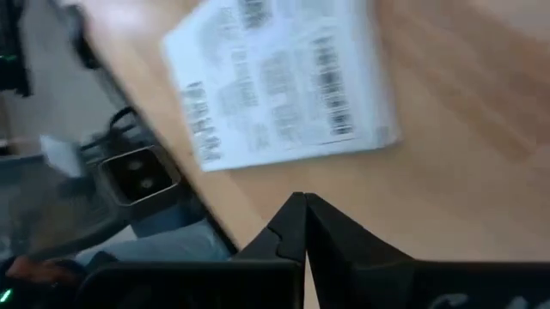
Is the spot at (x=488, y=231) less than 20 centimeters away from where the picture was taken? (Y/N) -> Y
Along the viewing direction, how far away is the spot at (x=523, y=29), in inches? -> 3.1 inches
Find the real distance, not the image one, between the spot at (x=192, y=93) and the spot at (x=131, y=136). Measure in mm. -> 103 millimeters
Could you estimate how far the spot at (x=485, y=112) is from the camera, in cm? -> 9.0 centimeters
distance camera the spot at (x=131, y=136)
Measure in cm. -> 24.2 centimeters
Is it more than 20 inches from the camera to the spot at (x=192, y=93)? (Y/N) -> N
